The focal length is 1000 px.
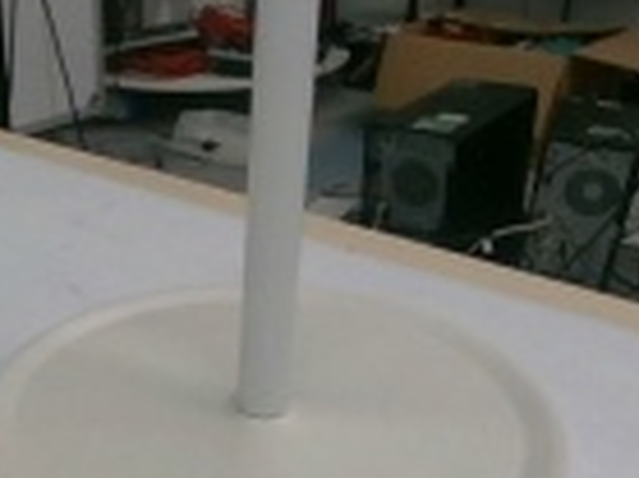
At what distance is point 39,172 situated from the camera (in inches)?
24.79

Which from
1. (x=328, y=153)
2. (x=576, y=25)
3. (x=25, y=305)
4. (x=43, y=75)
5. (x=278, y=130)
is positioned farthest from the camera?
(x=576, y=25)

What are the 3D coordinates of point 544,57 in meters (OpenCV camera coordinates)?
(0.520, -0.429, 2.636)

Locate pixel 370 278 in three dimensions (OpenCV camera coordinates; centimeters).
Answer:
(2.3, 2.0, 50.9)

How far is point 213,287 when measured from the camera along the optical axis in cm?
46.1

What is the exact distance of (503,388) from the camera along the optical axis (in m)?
0.391

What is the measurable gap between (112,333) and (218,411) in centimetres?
7.4

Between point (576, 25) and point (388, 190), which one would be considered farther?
point (576, 25)

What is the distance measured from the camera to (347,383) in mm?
386

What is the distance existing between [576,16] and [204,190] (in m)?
2.909

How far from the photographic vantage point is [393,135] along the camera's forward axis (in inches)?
70.90

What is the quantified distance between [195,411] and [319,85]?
3168 millimetres

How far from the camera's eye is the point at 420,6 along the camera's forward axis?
11.574 feet

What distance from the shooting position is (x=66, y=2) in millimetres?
2581

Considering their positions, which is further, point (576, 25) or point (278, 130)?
point (576, 25)

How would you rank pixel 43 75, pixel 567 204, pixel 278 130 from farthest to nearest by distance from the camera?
pixel 43 75
pixel 567 204
pixel 278 130

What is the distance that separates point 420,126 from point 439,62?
99.7 centimetres

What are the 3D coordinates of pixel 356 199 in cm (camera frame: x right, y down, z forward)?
(7.7, -9.0, 250.8)

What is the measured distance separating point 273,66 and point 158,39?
9.563 ft

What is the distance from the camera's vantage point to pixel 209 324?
425 millimetres

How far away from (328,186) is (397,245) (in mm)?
2051

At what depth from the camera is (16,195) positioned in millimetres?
593

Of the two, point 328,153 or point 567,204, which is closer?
point 567,204
